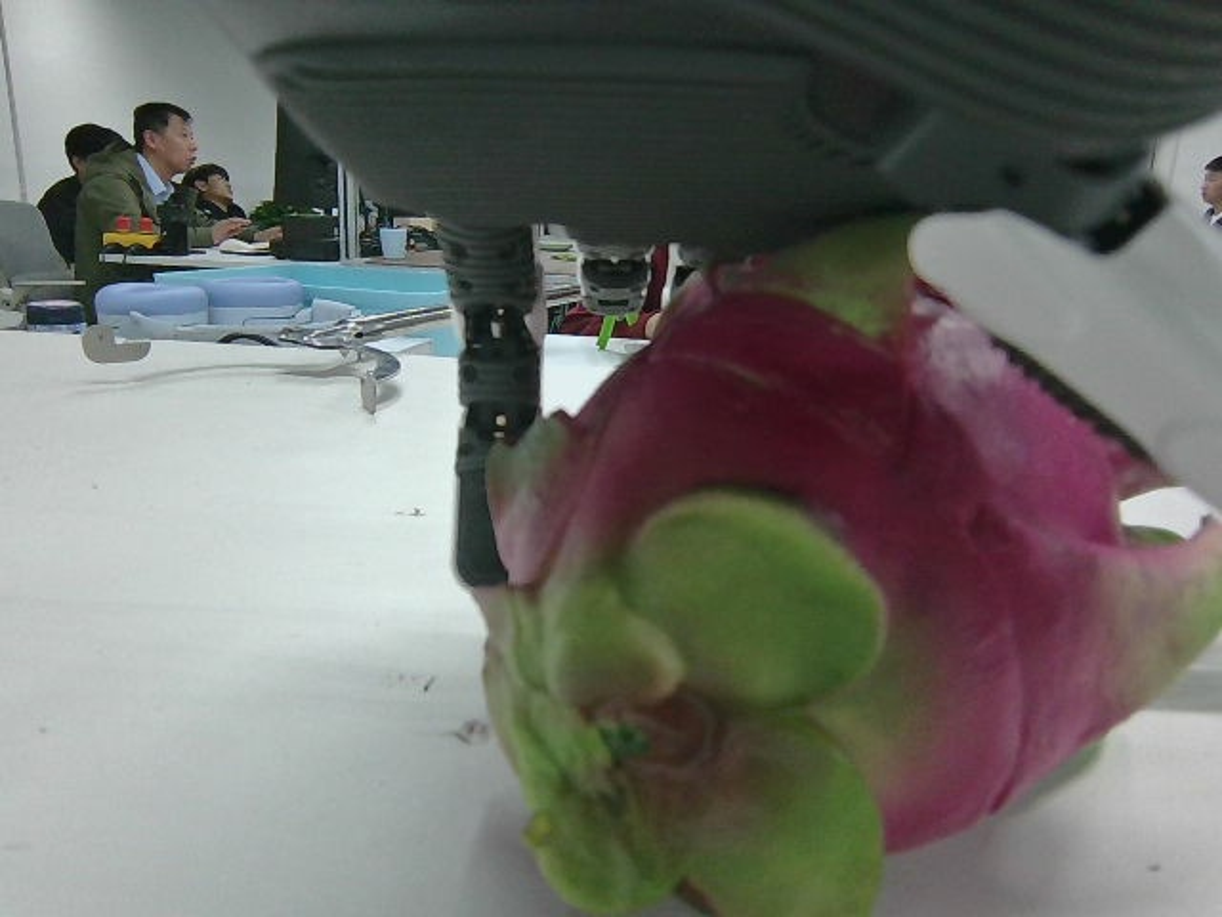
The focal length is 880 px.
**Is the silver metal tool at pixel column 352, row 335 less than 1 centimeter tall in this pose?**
no

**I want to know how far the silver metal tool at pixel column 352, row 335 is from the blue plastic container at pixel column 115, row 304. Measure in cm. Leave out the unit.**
27.8

